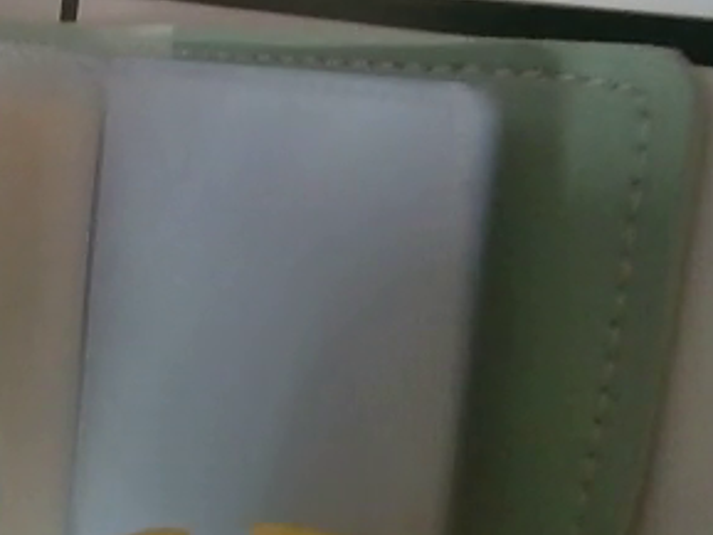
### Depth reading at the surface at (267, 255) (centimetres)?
10.1

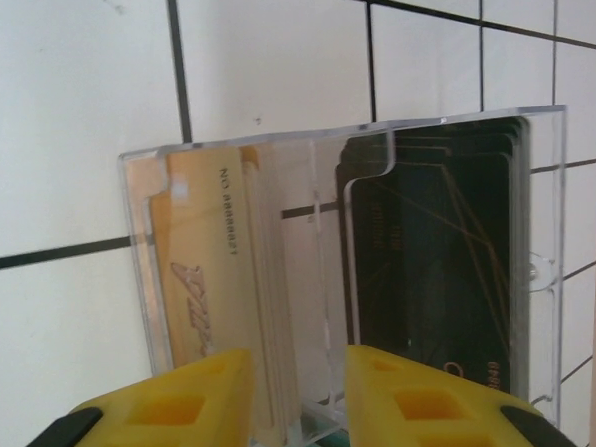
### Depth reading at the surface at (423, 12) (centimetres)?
21.8

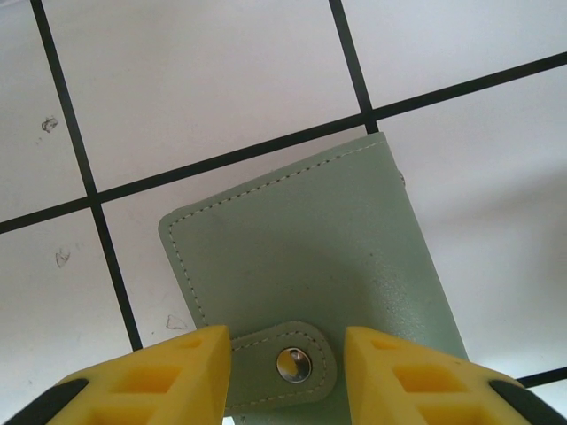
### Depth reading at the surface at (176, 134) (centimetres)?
12.1

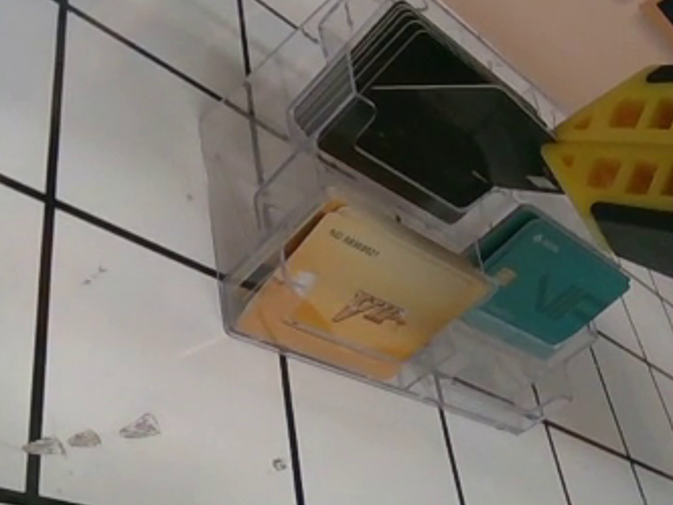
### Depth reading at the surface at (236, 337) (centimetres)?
28.2

